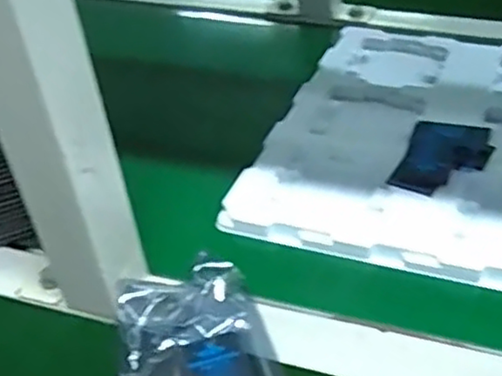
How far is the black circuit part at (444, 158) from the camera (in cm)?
53.3
